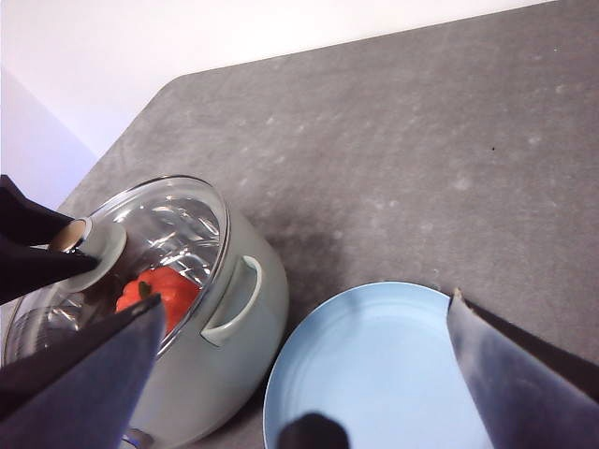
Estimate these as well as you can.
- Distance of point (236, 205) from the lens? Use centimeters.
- 60.2cm.
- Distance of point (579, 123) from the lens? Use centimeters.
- 43.5cm.
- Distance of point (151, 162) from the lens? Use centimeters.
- 80.0cm.
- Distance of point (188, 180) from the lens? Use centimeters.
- 43.5cm.
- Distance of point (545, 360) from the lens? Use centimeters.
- 9.0cm.
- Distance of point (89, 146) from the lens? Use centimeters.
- 146.8cm.
